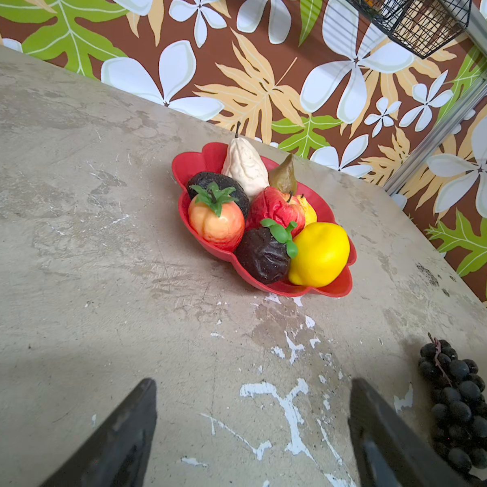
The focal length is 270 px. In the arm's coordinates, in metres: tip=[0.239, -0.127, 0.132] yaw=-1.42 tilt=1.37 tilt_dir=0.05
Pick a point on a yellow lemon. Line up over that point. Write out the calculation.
Yellow lemon: pixel (321, 242)
Going straight down, the gripper lands at: (157, 484)
Offset right in the picture: about 0.112 m
Offset up in the picture: about 0.189 m
Picture right, in the arm's axes = (cos(yaw), sin(yaw)) = (cos(-1.42), sin(-1.42)) = (0.150, -0.989)
Picture up, in the arm's axes = (-sin(yaw), cos(yaw)) = (0.989, 0.150)
Move = offset right * picture right + offset up * picture up = 0.112 * (0.150, -0.989) + 0.189 * (0.989, 0.150) = (0.204, -0.082) m
Goal = tip + move = (0.239, -0.127) + (0.204, -0.082) = (0.443, -0.209) m
Distance to move = sqrt(0.204^2 + (-0.082)^2) = 0.220 m
Already lined up (within 0.02 m)? 0.220 >= 0.02, so no
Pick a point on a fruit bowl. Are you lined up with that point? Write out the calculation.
Fruit bowl: pixel (188, 163)
Going straight down, the gripper lands at: (157, 484)
Offset right in the picture: about -0.047 m (measured parallel to the ground, though from here the point appears right of the landing spot)
Offset up in the picture: about 0.270 m
Picture right, in the arm's axes = (cos(yaw), sin(yaw)) = (cos(-1.42), sin(-1.42)) = (0.150, -0.989)
Picture up, in the arm's axes = (-sin(yaw), cos(yaw)) = (0.989, 0.150)
Move = offset right * picture right + offset up * picture up = -0.047 * (0.150, -0.989) + 0.270 * (0.989, 0.150) = (0.260, 0.087) m
Goal = tip + move = (0.239, -0.127) + (0.260, 0.087) = (0.499, -0.040) m
Distance to move = sqrt(0.260^2 + 0.087^2) = 0.274 m
Lined up (within 0.02 m)? 0.274 >= 0.02, so no
